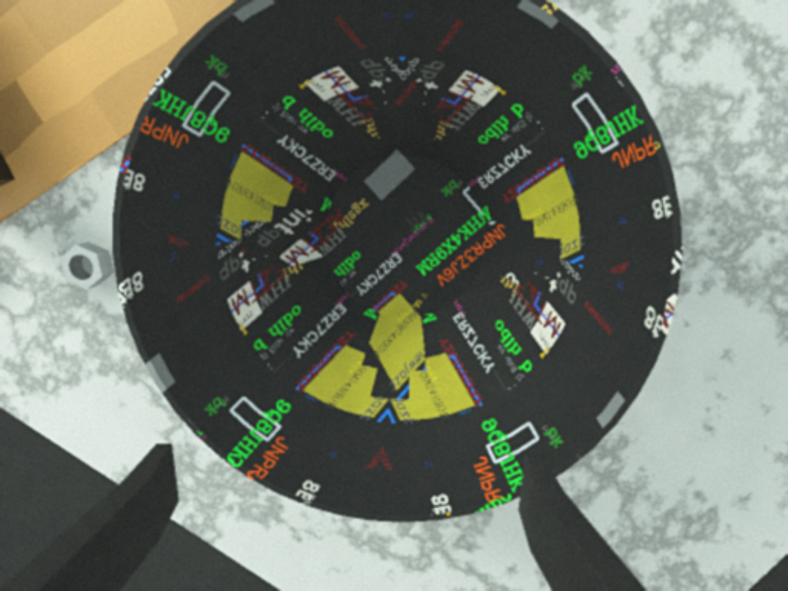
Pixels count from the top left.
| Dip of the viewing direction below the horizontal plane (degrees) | 75 |
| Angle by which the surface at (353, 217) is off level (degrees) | 0 |
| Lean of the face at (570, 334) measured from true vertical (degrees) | 35 |
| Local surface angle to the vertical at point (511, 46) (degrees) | 31 |
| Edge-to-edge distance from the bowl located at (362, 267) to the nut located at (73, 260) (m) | 0.10 |
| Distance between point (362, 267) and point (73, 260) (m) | 0.19 |
